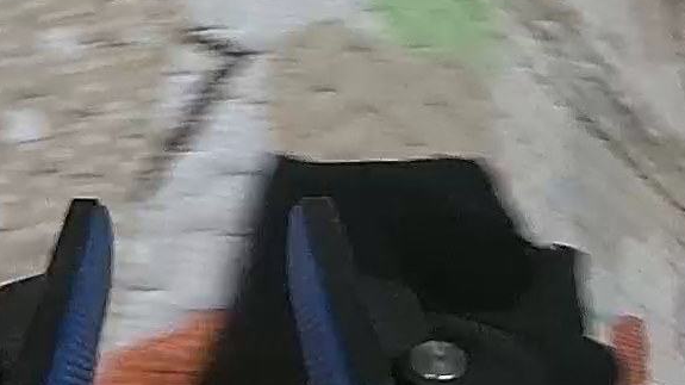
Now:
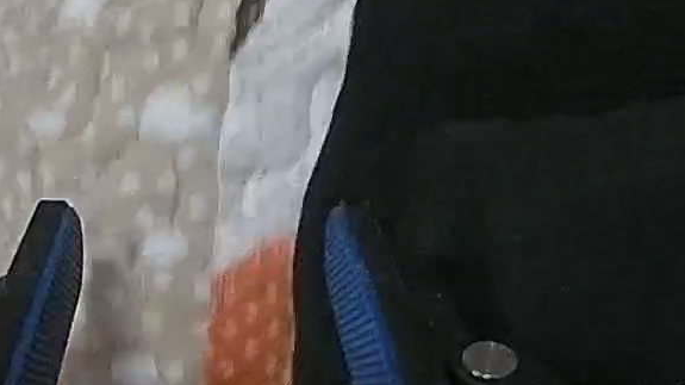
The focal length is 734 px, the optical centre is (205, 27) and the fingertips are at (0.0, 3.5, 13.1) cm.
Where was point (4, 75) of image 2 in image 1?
out of view
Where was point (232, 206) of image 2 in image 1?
[125, 310]
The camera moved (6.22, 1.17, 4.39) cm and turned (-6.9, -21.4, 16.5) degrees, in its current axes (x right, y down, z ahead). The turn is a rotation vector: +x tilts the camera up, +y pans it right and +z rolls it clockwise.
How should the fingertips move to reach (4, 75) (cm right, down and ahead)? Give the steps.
Same point in image 1: out of view, so can't triangulate
Depth by eye ≈ 17.0 cm
Right of the camera ≈ -4.8 cm
Down from the camera ≈ 1.2 cm
Offset = (right, down, depth) - fingertips = (-4.8, 1.2, 17.0) - (0.0, 3.5, 13.1) = (-4.8, -2.3, 3.9) cm
Is that point where the fingertips would close? no
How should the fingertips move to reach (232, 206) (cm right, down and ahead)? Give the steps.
Same point in image 1: (125, 310)
Lens distortion: large, but it mostly cancels out here
With the camera's turn undone = (125, 310) rotated by (6.9, 21.4, -16.5) degrees = (472, 195)
Shift in x = 472 - 232 = 240 px
Pixels from centre = 472 - 205 = 267 px
Depth = (focal length * move right - pixels from centre * move ahead) / shift = (734 * 6.22 - 267 * 4.39) / 240 = (4565.48 - 1172.13) / 240 = 3393.35 / 240 = 14.1 cm
Right of the camera = (x - centre x) * depth / focal length = (232 - 205) * 14.1 / 734 = 0.5 cm
Down from the camera = (y - centre y) * depth / focal length = (206 - 27) * 14.1 / 734 = 3.4 cm
Offset = (right, down, depth) - fingertips = (0.5, 3.4, 14.1) - (0.0, 3.5, 13.1) = (0.5, -0.1, 1.0) cm
Is that point where the fingertips would close? maybe
